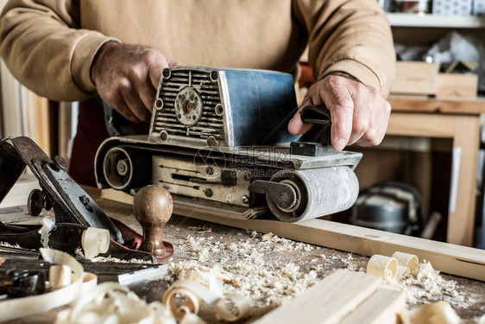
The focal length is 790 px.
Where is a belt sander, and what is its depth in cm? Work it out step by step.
Location: (229, 147)
Opposite edges: (108, 129), (354, 168)
Apparent size = √((354 - 108)² + (168 - 129)²) = 249 px
Real size ≈ 30.5 cm
Depth = focal length · real size / apparent size = 790 · 30.5 / 249 = 96.8 cm
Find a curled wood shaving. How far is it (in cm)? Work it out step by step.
Location: (95, 241)
Opposite edges: (85, 257), (103, 229)
Apparent size = √((103 - 85)² + (257 - 229)²) = 33 px
Real size ≈ 3.5 cm
Depth = focal length · real size / apparent size = 790 · 3.5 / 33 = 83.8 cm
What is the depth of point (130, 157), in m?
1.020
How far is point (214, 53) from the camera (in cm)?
124.9
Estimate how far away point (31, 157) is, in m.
0.874
